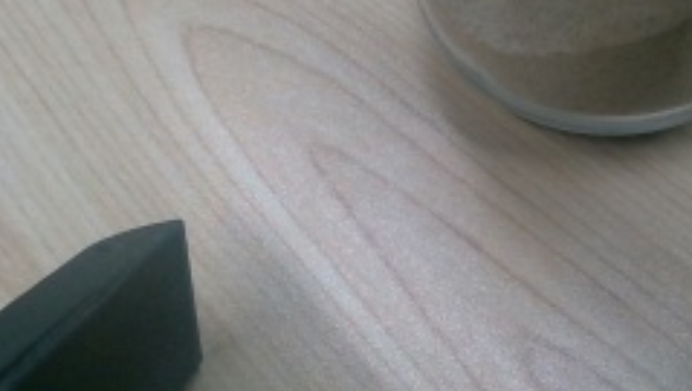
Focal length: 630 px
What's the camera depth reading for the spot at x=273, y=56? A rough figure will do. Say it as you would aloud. fourteen centimetres
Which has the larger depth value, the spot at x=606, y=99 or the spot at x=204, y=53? the spot at x=204, y=53
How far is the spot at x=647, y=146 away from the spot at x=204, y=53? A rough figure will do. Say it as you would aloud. nine centimetres
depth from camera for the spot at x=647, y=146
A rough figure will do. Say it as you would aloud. twelve centimetres
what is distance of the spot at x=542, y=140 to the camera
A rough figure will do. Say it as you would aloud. twelve centimetres
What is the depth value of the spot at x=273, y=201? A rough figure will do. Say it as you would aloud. twelve centimetres
